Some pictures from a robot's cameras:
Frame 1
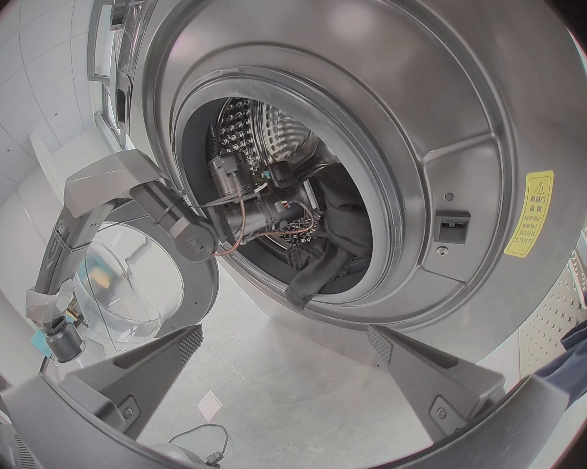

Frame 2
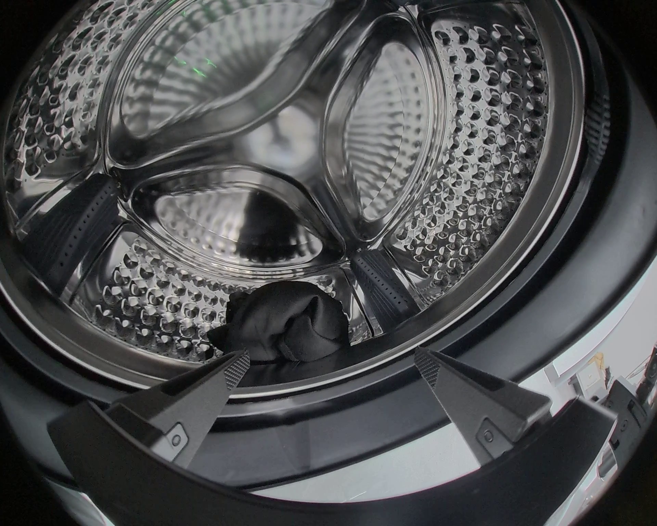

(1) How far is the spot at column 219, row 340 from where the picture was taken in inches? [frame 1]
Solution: 24.7 inches
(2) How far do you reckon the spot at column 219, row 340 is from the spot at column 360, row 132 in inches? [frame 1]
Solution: 31.9 inches
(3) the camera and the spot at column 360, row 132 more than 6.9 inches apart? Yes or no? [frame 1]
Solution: no
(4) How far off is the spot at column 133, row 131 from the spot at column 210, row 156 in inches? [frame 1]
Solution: 7.2 inches
